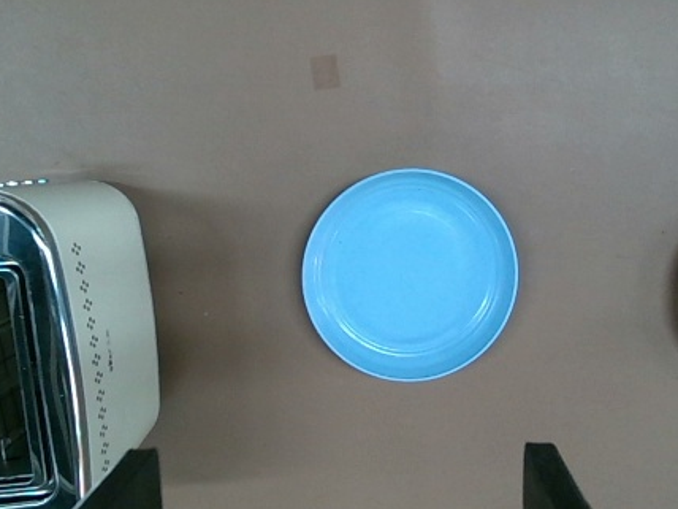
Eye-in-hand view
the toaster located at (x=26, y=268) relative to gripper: 9 in to the left / 1 in up / 9 in forward
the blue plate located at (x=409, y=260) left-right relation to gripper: Right
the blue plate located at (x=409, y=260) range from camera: 23 in
